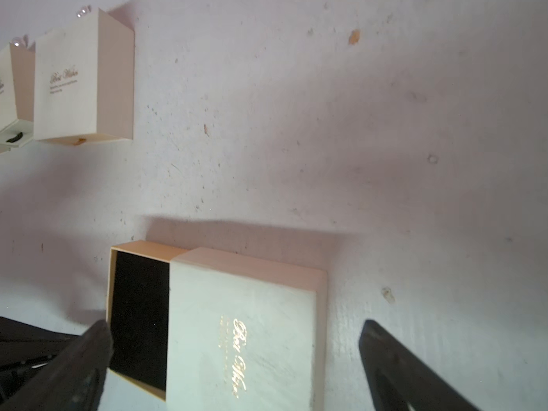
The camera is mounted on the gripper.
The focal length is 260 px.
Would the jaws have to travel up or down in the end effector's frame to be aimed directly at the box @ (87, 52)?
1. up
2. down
1

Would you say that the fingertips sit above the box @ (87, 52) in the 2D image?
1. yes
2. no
2

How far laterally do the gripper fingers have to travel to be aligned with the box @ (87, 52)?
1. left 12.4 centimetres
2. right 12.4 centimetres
1

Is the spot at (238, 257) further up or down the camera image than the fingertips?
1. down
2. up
2

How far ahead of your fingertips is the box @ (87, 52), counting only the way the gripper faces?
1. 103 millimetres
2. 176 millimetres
2

